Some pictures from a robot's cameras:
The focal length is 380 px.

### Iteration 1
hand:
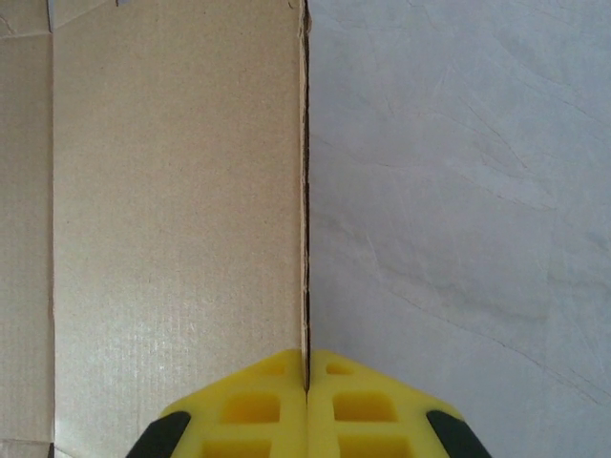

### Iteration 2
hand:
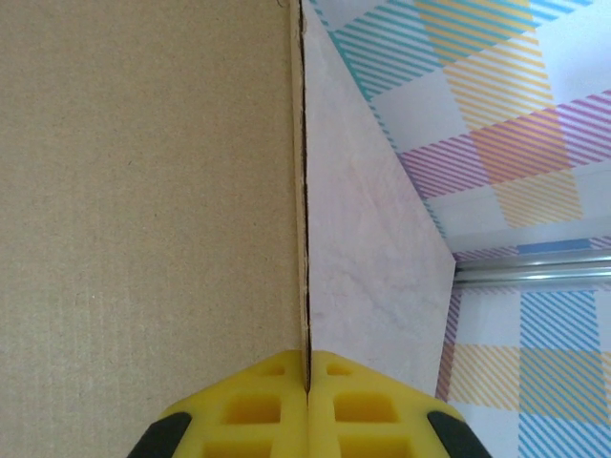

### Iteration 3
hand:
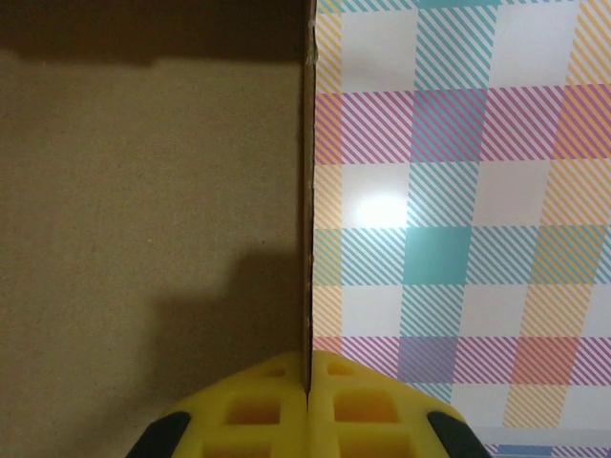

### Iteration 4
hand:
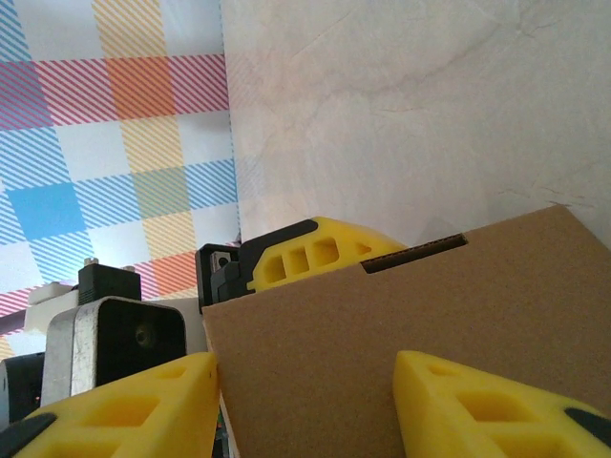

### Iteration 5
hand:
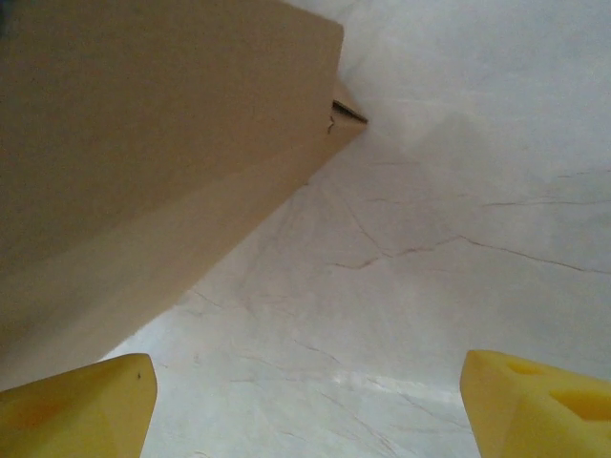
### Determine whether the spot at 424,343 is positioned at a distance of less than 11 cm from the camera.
nope

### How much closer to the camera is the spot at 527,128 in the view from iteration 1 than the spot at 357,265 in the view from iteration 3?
32.0 cm

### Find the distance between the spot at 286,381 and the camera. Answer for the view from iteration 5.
22.3 cm

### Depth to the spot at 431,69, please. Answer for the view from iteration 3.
44.4 cm

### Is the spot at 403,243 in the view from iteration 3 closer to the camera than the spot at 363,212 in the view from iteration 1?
nope

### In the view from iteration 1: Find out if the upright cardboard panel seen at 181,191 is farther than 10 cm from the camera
yep

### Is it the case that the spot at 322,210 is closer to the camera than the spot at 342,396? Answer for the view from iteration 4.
nope

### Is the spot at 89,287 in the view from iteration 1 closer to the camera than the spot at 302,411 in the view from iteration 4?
nope

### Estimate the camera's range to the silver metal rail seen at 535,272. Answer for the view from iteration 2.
54.8 cm

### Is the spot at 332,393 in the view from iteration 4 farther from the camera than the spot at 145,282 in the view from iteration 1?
nope

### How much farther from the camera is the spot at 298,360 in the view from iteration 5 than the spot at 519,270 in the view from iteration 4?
10.1 cm

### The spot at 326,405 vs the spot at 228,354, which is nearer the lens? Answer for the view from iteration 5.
the spot at 326,405

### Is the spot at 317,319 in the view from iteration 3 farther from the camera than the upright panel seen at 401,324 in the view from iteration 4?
yep

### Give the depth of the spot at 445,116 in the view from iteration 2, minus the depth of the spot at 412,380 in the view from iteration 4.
36.0 cm

